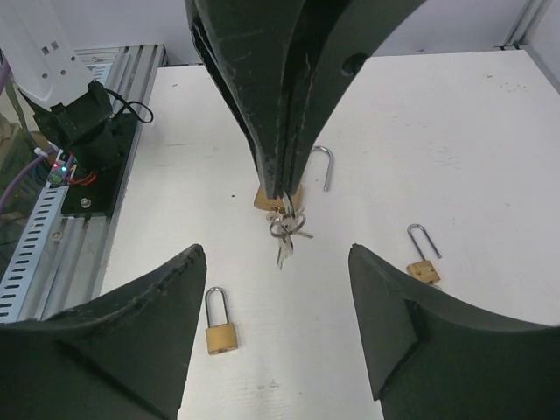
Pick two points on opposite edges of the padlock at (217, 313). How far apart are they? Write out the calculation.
Actual size ≈ 7.5 cm
Edges: (214, 287), (223, 352)
Size in pixels = √((223 − 214)² + (352 − 287)²) = 66 px
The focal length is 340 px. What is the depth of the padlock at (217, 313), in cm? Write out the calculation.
Depth = focal length × actual size / size in pixels = 340 × 7.5 / 66 = 38.6 cm
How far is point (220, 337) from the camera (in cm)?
35.7
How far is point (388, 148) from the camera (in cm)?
51.4
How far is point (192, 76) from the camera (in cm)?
62.4
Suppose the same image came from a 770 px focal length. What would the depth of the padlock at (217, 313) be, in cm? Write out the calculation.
Depth = focal length × actual size / size in pixels = 770 × 7.5 / 66 = 87.5 cm
